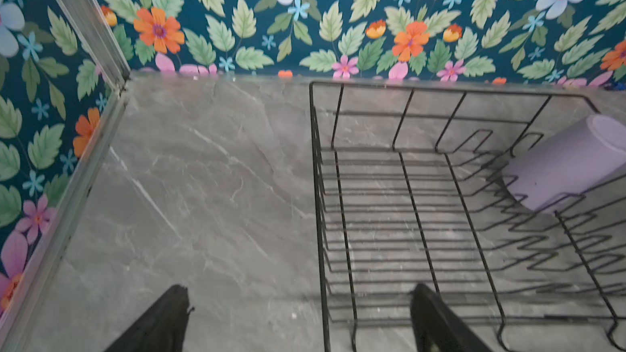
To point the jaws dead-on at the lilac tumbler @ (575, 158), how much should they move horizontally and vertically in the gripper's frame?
Right 35.3 cm; down 7.8 cm.
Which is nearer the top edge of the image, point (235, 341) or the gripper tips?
The gripper tips.
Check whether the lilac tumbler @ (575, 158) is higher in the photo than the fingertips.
Yes.
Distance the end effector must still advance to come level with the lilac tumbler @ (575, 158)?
23.3 cm.
